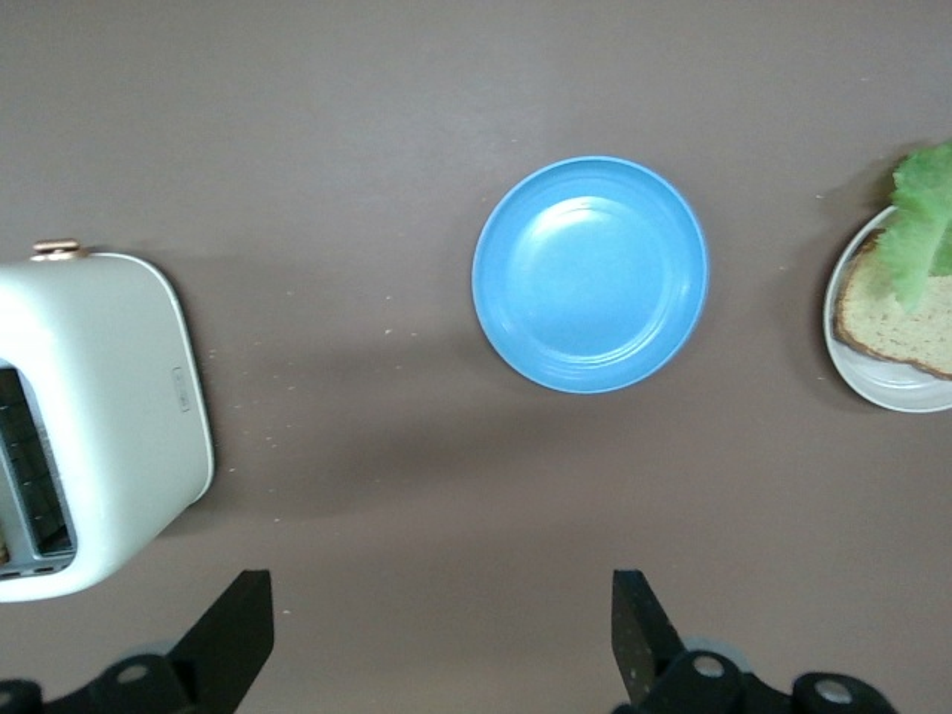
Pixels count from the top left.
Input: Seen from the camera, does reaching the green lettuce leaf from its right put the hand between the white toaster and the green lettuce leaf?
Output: No.
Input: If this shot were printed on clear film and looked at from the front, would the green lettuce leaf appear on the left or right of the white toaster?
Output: Right.
